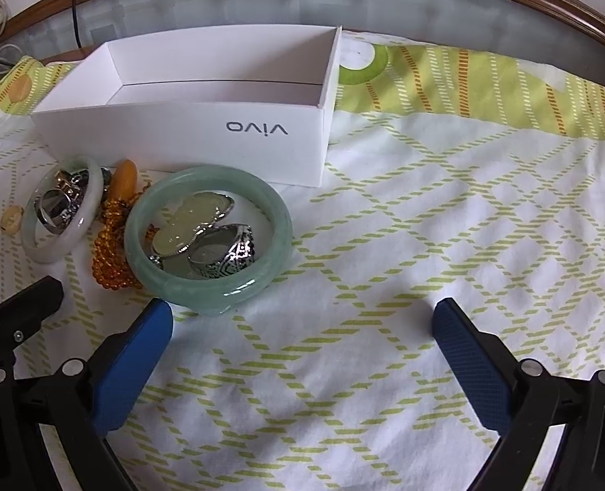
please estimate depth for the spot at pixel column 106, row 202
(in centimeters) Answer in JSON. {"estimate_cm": 13.0}
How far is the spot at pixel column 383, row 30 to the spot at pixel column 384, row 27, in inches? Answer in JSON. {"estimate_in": 0.2}
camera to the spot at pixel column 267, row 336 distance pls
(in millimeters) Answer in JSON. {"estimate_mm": 113}
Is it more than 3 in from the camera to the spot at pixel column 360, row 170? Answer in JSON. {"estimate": true}
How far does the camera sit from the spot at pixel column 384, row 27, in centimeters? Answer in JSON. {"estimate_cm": 31.8}
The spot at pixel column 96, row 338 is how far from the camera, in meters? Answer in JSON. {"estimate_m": 0.110}
